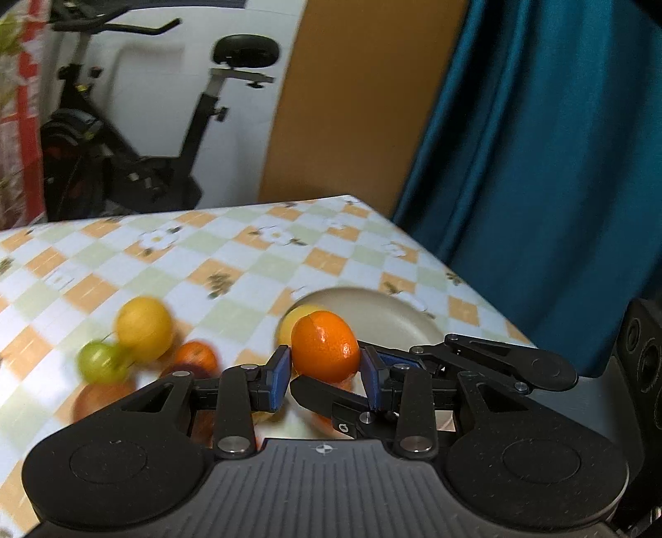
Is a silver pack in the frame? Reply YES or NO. NO
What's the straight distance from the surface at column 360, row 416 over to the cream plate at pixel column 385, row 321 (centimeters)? Best guess: 24.1 centimeters.
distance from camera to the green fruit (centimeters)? 18.8 centimeters, roughly.
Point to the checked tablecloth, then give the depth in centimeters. column 232, row 265, 38.2 centimeters
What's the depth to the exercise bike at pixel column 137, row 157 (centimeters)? It's roughly 74.7 centimeters from the lens.
